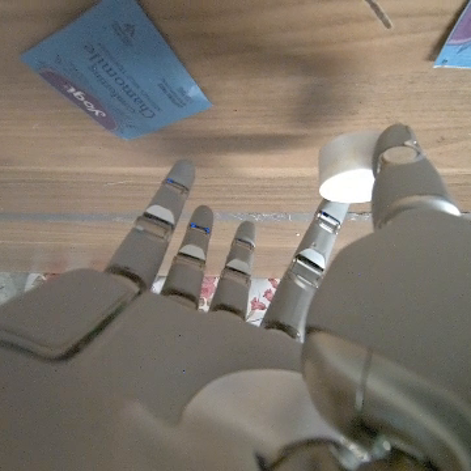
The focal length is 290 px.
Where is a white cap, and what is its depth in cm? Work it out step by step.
Location: (346, 155)
Edge pixels: (349, 134), (349, 202)
Size in pixels = 202 − 134 = 68 px
Actual size ≈ 3.1 cm
Depth = focal length × actual size ÷ size in pixels = 290 × 3.1 ÷ 68 = 13.2 cm
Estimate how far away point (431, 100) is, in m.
0.17
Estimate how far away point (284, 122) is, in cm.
18.3
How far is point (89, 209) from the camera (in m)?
0.31
